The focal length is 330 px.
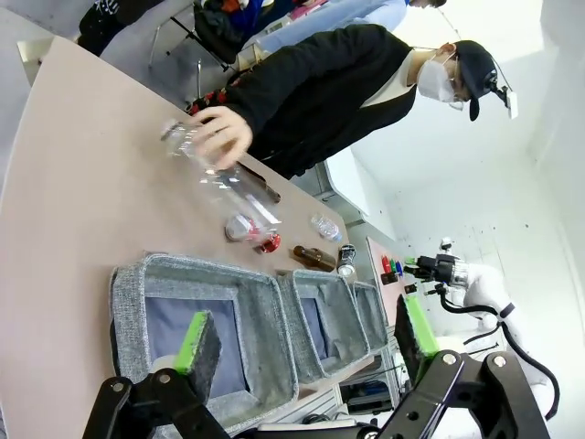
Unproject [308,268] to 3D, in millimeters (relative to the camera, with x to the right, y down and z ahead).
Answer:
(44, 120, 898)

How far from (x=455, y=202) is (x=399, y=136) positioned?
1002 mm

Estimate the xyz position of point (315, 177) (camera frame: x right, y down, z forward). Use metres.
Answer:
(0.104, -0.207, 1.464)

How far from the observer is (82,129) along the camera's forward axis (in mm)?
385

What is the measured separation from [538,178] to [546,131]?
0.545m

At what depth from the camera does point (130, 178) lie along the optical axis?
448 mm

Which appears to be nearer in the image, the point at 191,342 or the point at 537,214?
the point at 191,342

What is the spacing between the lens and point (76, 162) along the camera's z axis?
366 millimetres

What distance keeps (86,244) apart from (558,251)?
3.738 m

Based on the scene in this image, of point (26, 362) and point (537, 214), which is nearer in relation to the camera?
point (26, 362)

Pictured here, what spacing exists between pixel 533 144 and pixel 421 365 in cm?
411.1

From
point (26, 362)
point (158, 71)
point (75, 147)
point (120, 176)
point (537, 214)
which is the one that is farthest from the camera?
point (537, 214)

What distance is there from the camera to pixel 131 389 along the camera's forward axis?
86 millimetres

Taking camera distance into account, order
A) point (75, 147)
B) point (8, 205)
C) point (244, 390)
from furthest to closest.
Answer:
point (244, 390)
point (75, 147)
point (8, 205)

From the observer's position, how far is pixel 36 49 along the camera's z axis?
1044 mm

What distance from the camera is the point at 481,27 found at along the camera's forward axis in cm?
210.8

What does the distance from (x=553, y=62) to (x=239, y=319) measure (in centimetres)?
350.0

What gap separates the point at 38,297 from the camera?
0.904 ft

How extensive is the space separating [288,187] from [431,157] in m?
2.812

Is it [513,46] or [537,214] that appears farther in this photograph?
[537,214]

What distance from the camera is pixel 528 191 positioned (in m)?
2.970

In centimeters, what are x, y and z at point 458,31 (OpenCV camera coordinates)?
(138.0, -160.2, 218.3)

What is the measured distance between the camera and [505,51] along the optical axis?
2.220m
